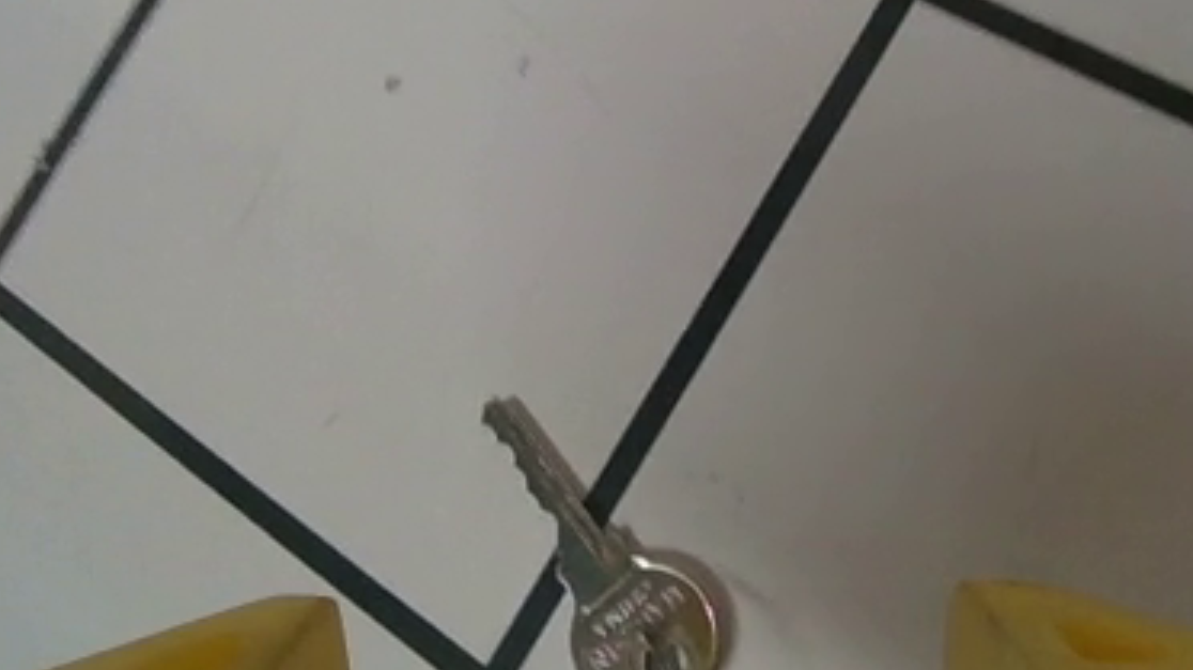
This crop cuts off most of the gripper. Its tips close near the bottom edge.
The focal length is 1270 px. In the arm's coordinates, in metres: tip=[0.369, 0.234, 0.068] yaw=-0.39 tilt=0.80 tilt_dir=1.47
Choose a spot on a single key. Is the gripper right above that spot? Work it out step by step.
Single key: at (604, 601)
Spot straight below the gripper: (775, 628)
Gap right in the image ≈ -0.020 m
Gap up in the image ≈ 0.004 m
Image right, in the arm's axes = (cos(yaw), sin(yaw)) = (cos(-0.39), sin(-0.39)) = (0.925, -0.380)
Image up, in the arm's axes = (-sin(yaw), cos(yaw)) = (0.380, 0.925)
Move = gap right × image right + gap up × image up = -0.020 × (0.925, -0.380) + 0.004 × (0.380, 0.925) = (-0.017, 0.011) m
Target = tip + move = (0.369, 0.234) + (-0.017, 0.011) = (0.352, 0.245) m
Distance to move = √((-0.017)² + 0.011²) = 0.02025 m
Lined up (within 0.02 m)? 0.02025 ≥ 0.02, so no
